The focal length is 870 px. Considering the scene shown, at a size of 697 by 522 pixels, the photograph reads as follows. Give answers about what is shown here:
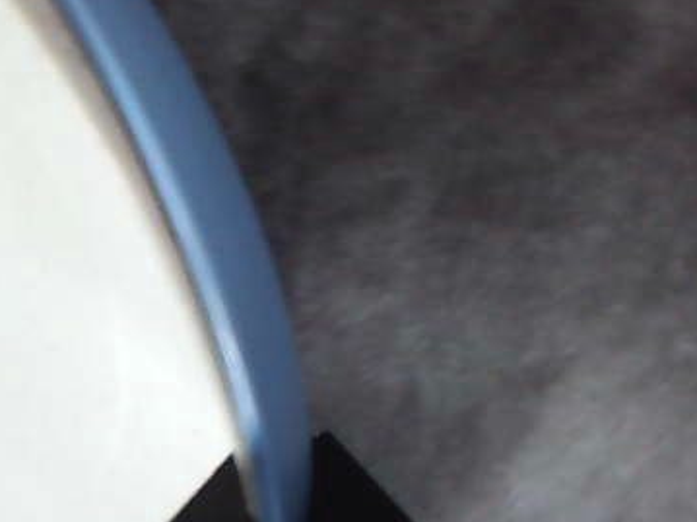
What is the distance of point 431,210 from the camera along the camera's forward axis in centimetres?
14.0

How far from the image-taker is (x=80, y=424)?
0.152 metres

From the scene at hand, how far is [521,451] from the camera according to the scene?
147 mm

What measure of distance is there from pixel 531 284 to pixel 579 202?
0.050ft

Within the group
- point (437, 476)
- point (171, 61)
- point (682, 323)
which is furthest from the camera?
point (437, 476)

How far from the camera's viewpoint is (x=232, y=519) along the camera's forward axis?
0.315ft

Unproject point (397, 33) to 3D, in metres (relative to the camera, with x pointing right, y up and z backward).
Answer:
(0.007, 0.034, -0.132)

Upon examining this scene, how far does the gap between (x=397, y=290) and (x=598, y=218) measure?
0.035 m

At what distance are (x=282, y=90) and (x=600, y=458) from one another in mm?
78

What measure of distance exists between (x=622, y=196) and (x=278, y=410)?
6.0 cm

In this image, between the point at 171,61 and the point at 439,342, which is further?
the point at 439,342

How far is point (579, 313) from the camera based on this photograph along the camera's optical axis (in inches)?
5.28

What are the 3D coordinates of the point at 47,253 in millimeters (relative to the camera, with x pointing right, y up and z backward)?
(-49, 1, -139)

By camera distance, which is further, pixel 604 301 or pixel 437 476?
pixel 437 476

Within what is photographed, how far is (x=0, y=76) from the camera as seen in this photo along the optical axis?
0.126m

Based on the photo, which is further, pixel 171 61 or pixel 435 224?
pixel 435 224

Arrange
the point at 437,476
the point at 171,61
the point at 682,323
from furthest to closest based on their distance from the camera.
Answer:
the point at 437,476 > the point at 682,323 > the point at 171,61

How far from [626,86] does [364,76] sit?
0.039 m

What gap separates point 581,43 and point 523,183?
0.071ft

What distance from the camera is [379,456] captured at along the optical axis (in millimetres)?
162

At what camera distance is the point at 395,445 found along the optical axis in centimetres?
15.9

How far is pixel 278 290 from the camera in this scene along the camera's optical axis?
0.101 m

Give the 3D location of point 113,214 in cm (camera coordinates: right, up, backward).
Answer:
(-3.5, 0.7, -13.0)
